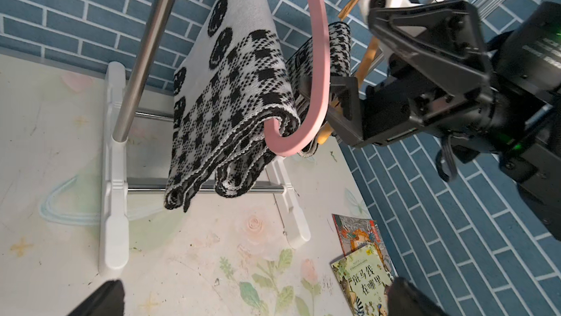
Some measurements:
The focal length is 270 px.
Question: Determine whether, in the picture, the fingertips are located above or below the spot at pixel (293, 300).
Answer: above

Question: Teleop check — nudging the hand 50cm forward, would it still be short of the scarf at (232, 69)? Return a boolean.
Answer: false

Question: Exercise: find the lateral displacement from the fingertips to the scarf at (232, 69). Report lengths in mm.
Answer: 28mm left

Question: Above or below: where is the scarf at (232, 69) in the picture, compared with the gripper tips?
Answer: above

